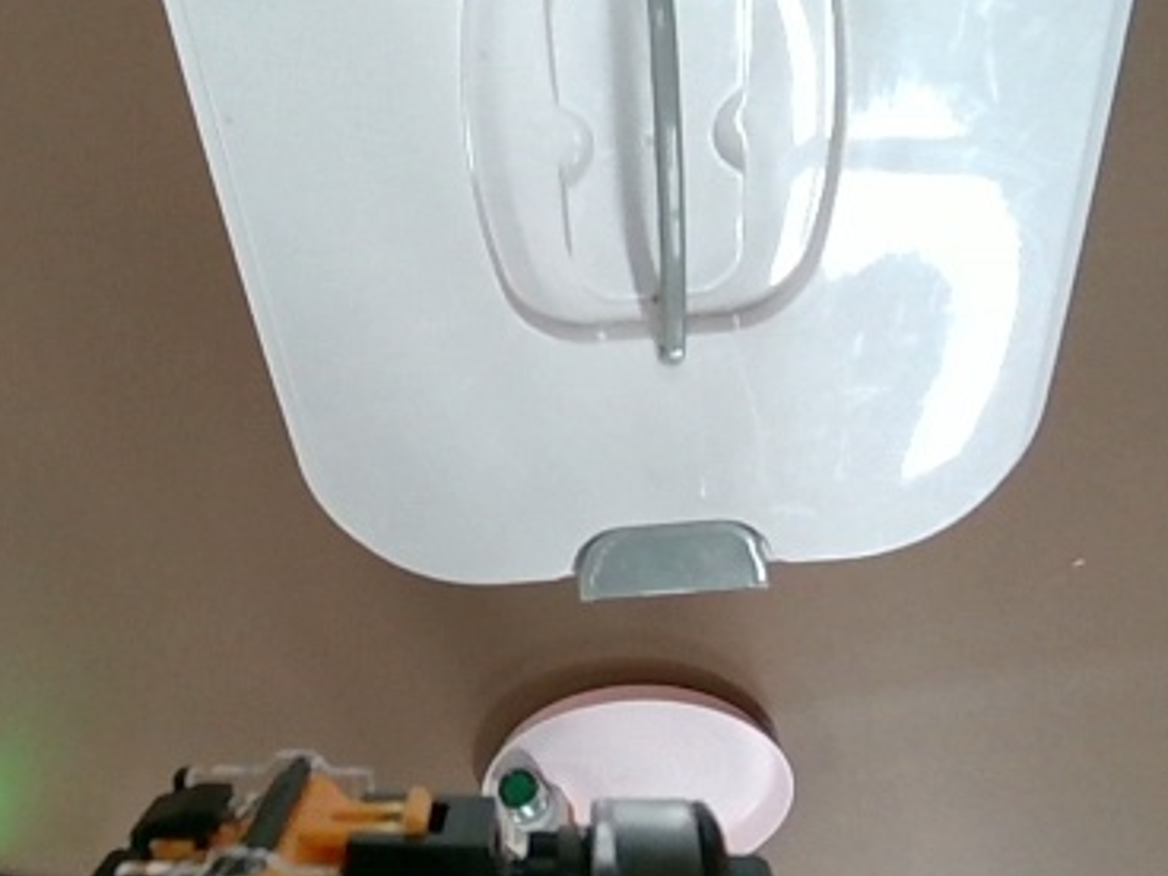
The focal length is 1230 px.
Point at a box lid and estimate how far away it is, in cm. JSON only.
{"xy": [442, 179], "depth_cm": 33.0}
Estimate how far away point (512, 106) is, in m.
0.317
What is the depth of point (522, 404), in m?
0.378
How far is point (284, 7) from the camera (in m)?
0.299
